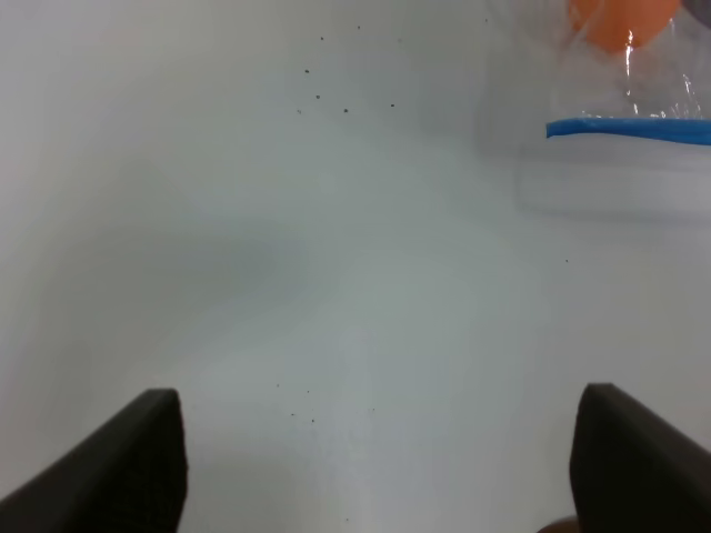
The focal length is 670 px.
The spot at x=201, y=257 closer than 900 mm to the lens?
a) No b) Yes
b
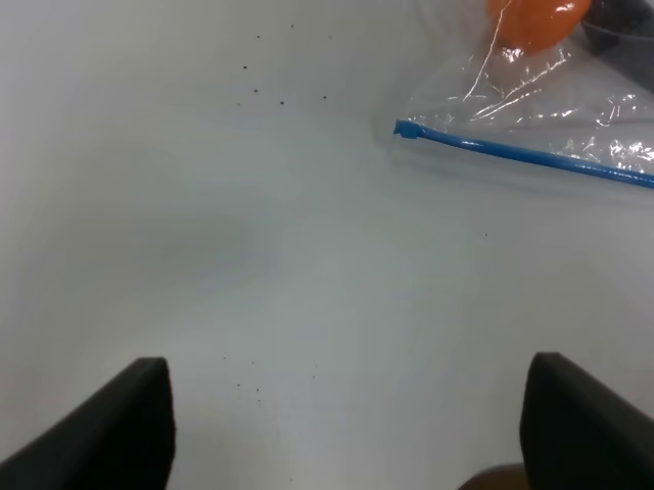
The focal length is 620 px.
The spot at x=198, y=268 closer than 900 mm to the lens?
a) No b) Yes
b
